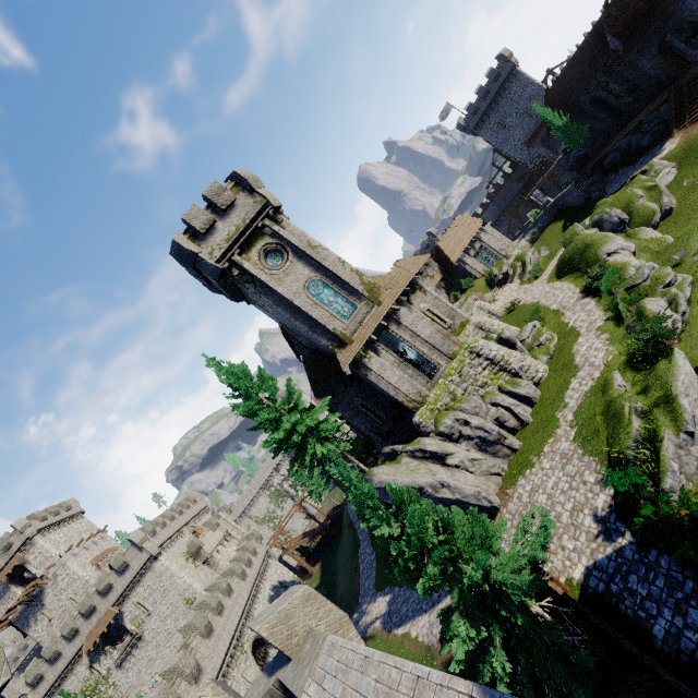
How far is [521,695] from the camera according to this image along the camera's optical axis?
46.0 feet

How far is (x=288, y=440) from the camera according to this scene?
2147 centimetres

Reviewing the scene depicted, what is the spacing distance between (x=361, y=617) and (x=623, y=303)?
104 ft

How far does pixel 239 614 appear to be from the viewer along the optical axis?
32.4m

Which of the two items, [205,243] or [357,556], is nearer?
[205,243]

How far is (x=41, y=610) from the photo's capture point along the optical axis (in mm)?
47969

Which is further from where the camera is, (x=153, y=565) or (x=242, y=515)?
(x=242, y=515)

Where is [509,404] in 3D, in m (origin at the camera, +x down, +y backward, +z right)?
(3.39, -21.45, 9.89)

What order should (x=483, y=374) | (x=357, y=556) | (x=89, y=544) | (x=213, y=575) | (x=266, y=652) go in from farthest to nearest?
(x=89, y=544) > (x=213, y=575) > (x=357, y=556) > (x=266, y=652) > (x=483, y=374)

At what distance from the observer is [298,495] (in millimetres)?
79750

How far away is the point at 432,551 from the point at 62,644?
56916 mm

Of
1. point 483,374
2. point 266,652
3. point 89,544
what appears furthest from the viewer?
point 89,544

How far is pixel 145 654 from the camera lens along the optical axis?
43.4 m

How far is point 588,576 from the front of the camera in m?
13.0

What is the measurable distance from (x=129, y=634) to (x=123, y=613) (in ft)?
8.78

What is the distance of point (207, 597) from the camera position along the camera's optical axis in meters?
30.9

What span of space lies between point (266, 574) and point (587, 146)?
209 feet

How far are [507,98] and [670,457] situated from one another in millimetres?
64616

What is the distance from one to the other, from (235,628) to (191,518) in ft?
102

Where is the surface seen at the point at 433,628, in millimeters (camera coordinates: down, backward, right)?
(17083, -21312, 5162)

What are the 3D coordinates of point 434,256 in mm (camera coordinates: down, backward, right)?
(-12700, -48094, 11798)

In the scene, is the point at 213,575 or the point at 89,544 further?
the point at 89,544

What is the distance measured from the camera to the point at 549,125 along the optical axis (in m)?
42.4
